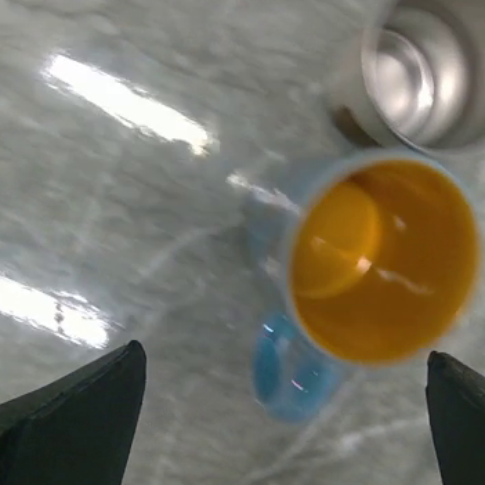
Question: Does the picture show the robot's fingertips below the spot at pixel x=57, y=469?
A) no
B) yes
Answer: A

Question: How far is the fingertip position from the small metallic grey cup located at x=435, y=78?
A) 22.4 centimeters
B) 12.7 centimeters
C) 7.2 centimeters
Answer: A

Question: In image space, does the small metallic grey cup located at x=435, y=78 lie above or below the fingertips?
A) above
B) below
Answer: A

